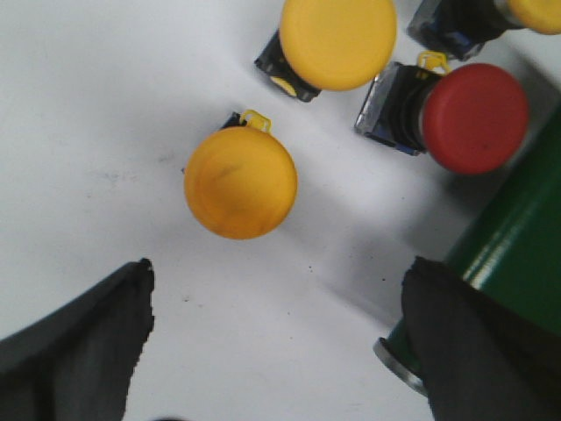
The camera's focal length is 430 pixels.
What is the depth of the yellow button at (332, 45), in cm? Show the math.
Physical size ≈ 3.7 cm
Opposite edges: (281, 45), (394, 45)
Size in the image = 394 − 281 = 113 px
Depth = focal length × physical size ÷ size in the image = 430 × 3.7 ÷ 113 = 14.1 cm
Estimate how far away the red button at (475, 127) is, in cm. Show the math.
Physical size ≈ 3.7 cm
Opposite edges: (475, 64), (475, 174)
Size in the image = 174 − 64 = 110 px
Depth = focal length × physical size ÷ size in the image = 430 × 3.7 ÷ 110 = 14.5 cm
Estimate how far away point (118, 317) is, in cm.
9.5
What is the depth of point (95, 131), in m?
0.201
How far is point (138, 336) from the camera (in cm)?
10.8
